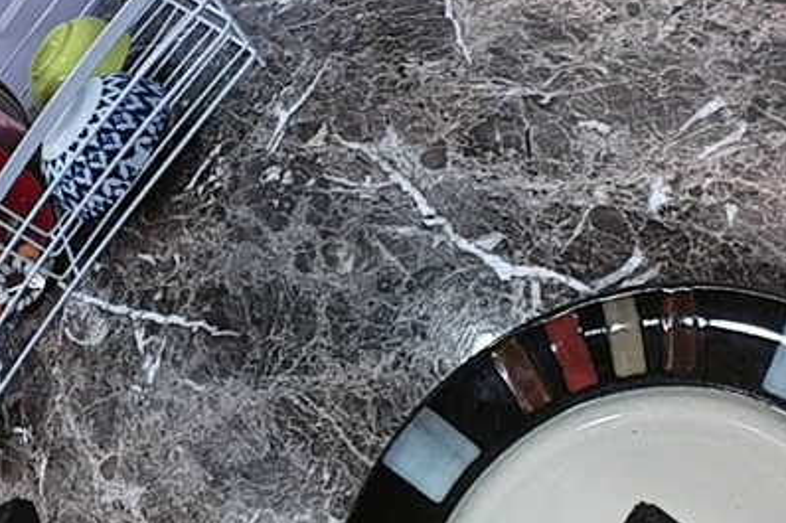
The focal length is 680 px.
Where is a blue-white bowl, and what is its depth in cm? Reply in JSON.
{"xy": [81, 149], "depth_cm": 42.4}
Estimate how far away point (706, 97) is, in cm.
24.7
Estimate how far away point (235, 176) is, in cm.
41.7
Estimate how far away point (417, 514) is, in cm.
22.4
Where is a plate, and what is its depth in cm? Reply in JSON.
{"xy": [731, 407], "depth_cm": 17.9}
